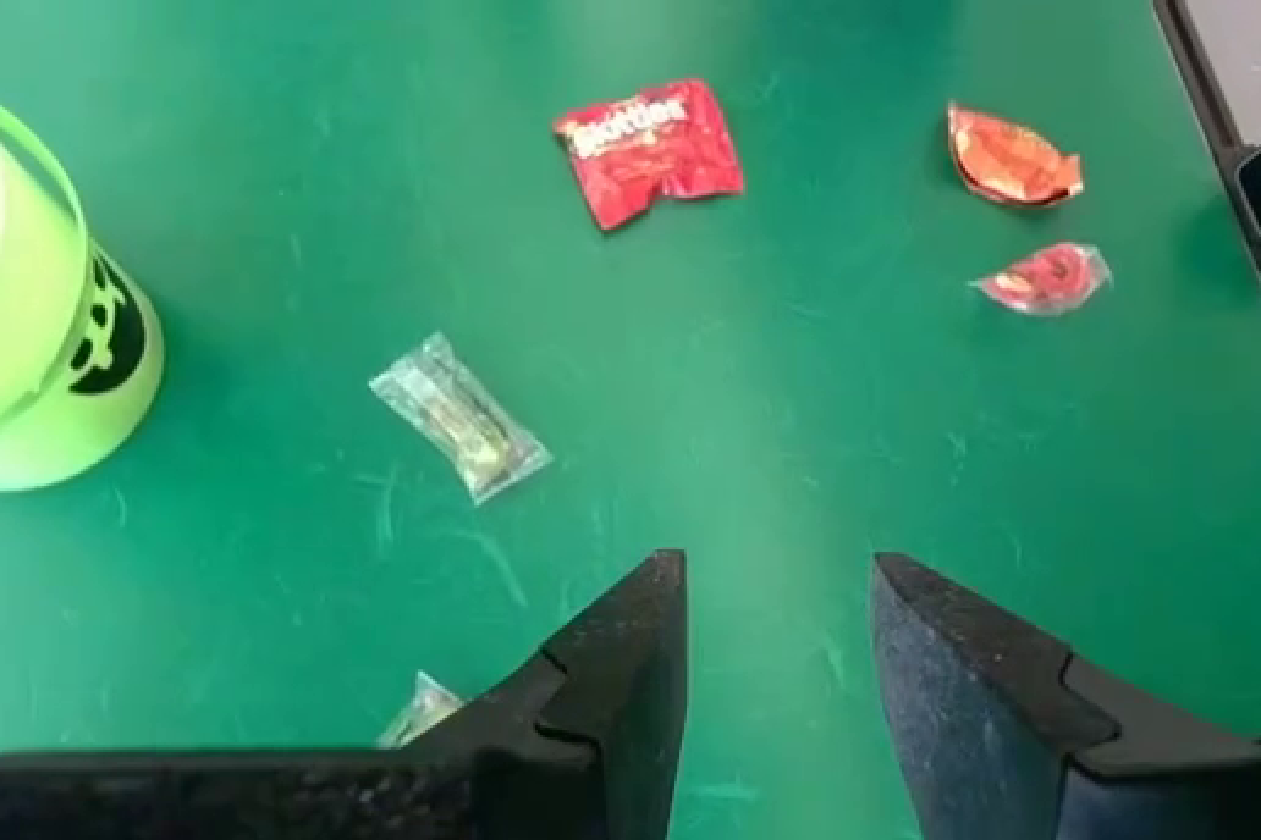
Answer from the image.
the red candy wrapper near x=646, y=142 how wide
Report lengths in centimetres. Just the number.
5.0
